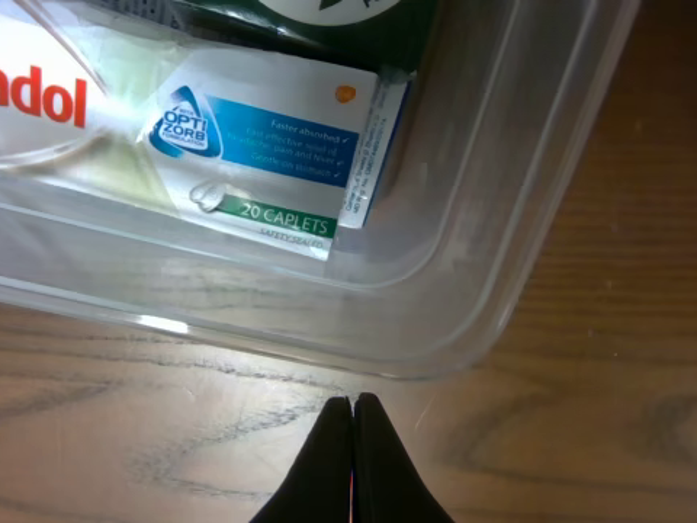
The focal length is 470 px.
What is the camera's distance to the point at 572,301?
200 millimetres

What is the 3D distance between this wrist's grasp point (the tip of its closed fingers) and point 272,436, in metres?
0.133

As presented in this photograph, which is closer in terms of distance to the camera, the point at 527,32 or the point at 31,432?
the point at 527,32

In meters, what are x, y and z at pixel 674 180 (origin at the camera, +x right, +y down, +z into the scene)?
(0.131, -0.032, 0.186)

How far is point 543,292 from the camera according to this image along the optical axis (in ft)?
0.652

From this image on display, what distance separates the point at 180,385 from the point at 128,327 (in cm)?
3.4

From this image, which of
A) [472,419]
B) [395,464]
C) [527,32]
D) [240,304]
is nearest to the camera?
[395,464]

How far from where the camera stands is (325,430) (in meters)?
0.076

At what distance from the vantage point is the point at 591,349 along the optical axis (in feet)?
0.681

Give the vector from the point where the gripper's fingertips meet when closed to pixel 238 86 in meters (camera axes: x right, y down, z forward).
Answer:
(-0.031, -0.083, 0.037)

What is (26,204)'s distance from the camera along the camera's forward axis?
17.9 cm

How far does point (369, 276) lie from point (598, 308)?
0.331 feet

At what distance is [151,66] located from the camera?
0.130 meters

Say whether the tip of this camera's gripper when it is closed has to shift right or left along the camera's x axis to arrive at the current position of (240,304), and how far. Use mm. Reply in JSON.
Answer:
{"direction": "left", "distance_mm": 45}

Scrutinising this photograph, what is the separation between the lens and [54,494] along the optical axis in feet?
0.723

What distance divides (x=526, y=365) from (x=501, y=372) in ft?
0.037

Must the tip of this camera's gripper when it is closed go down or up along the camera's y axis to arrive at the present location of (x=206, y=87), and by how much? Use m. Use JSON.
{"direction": "up", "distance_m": 0.083}

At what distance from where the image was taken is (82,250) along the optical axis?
0.187m

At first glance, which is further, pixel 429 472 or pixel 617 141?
pixel 429 472

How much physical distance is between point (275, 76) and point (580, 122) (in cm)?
11.9

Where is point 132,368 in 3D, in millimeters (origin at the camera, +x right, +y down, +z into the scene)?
(-93, 46, 203)

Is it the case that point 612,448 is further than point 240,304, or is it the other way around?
point 612,448

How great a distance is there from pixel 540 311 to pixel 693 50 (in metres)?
0.114

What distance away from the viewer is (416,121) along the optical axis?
17.7 centimetres

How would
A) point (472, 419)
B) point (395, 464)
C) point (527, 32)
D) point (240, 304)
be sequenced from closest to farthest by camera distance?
point (395, 464)
point (527, 32)
point (240, 304)
point (472, 419)

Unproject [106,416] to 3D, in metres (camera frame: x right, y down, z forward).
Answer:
(-0.107, 0.069, 0.209)

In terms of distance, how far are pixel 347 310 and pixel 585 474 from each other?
146mm
